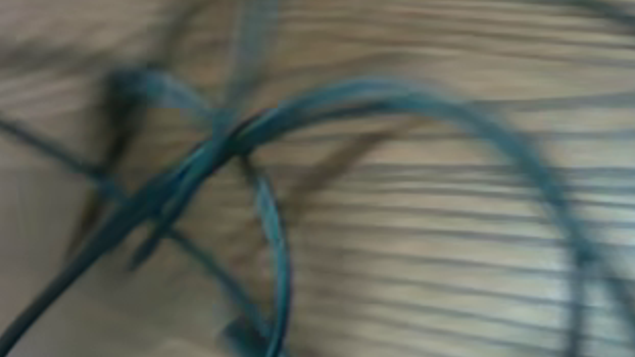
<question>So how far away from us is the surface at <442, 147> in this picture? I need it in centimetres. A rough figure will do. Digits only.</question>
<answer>21</answer>
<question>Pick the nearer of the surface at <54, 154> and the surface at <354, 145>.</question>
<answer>surface at <354, 145></answer>
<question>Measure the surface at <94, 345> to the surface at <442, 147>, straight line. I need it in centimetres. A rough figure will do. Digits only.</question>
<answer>17</answer>
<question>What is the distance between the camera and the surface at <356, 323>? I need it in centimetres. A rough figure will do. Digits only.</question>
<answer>21</answer>
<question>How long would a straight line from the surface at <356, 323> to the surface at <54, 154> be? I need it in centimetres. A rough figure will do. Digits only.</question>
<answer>18</answer>
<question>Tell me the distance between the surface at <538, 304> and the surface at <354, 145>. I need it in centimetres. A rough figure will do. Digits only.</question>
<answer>8</answer>
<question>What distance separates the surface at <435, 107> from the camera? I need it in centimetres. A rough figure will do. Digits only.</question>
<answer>22</answer>
